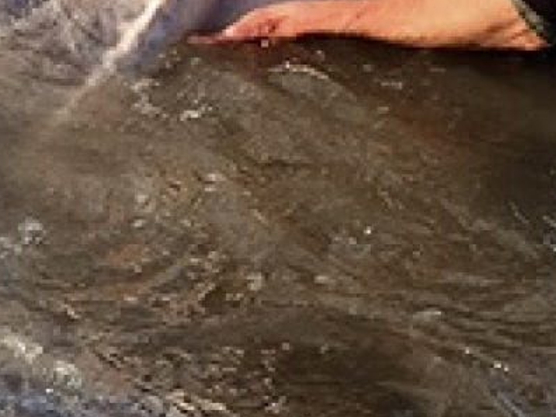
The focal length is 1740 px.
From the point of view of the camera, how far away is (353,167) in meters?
3.89

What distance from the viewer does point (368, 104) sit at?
4.19 meters

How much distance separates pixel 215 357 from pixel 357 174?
0.87 metres

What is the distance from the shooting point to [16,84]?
13.4ft

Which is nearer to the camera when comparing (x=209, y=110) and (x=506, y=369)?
(x=506, y=369)

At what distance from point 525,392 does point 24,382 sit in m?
0.86

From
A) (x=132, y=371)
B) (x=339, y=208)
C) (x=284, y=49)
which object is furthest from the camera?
(x=284, y=49)

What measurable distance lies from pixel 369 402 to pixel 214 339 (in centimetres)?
34

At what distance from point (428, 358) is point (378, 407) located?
202 millimetres

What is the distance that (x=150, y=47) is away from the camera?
167 inches

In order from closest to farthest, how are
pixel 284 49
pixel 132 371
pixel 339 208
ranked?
pixel 132 371 → pixel 339 208 → pixel 284 49

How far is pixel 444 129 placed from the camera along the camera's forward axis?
412 centimetres

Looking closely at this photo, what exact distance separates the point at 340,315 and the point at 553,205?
0.74m

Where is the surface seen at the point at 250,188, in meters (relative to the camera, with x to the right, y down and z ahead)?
(-0.06, -0.04, 3.76)

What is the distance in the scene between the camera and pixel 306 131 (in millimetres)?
4035

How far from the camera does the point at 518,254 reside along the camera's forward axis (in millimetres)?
3557

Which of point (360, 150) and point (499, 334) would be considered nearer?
point (499, 334)

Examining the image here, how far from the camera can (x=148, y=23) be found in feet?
13.9

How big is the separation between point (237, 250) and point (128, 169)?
1.40ft

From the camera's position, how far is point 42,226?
353cm

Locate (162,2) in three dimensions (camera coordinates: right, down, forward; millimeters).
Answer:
(-281, -502, 4248)

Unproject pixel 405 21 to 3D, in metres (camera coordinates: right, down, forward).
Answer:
(0.32, -0.46, 4.30)

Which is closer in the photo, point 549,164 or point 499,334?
point 499,334
